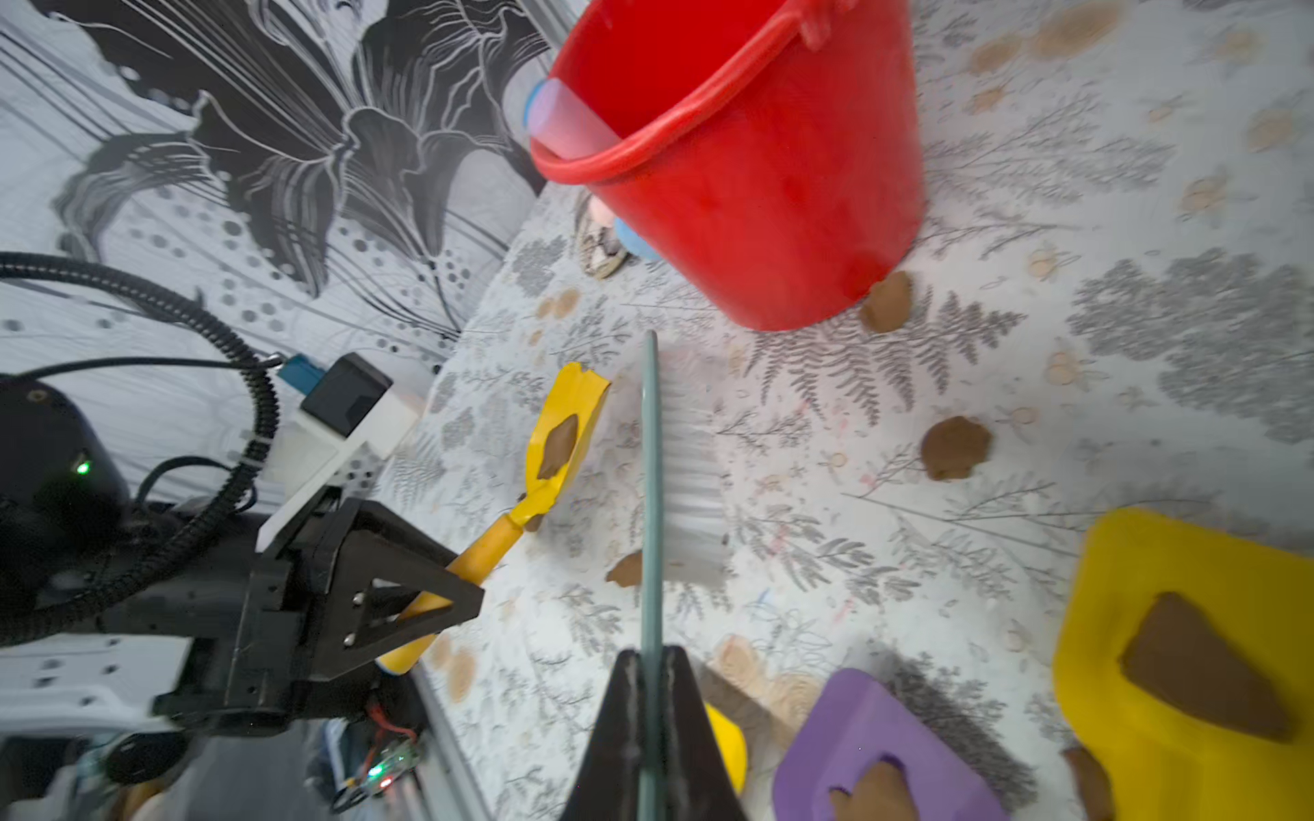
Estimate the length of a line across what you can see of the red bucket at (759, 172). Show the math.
Actual size ~ 20.5 cm
Opposite edges: (536, 165), (921, 165)
Size in pixels = 921 - 536 = 385 px
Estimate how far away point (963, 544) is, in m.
0.219
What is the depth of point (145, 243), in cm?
49.5
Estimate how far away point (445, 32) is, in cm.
61.8
